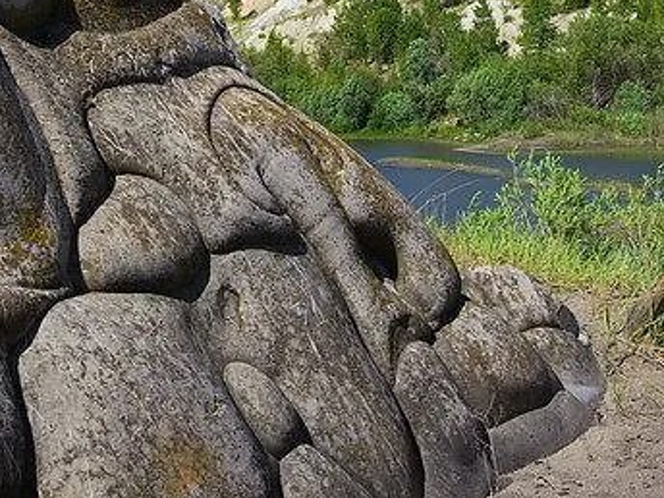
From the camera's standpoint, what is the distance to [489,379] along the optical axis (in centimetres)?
487

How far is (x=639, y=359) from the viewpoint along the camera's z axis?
6221 millimetres

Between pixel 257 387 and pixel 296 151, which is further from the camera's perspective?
pixel 296 151

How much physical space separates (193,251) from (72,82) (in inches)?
33.0

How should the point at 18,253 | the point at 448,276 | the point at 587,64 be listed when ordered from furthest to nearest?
the point at 587,64, the point at 448,276, the point at 18,253

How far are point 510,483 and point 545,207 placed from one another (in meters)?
4.77

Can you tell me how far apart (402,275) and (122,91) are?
5.05ft

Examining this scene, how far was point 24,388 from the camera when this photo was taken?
327cm

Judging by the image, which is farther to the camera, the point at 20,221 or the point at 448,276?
the point at 448,276

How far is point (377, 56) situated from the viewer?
5142 cm

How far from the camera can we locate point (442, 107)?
3993 cm

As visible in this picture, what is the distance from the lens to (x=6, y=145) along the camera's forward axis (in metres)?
3.49

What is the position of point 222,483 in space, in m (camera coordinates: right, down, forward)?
(-0.35, 0.74, 3.41)

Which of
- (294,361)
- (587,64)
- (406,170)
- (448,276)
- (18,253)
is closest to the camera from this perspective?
(18,253)

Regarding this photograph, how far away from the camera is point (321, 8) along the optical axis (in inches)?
2524

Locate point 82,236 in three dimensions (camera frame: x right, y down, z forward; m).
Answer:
(-0.89, -0.05, 3.71)

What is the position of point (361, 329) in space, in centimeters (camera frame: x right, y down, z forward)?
(12, 33, 448)

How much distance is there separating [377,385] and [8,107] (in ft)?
5.94

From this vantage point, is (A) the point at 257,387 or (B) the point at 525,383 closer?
(A) the point at 257,387

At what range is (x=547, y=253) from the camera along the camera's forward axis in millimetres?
8254

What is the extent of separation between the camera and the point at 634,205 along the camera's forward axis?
8702 millimetres

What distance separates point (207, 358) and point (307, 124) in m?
1.52

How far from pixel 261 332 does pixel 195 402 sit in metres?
0.57
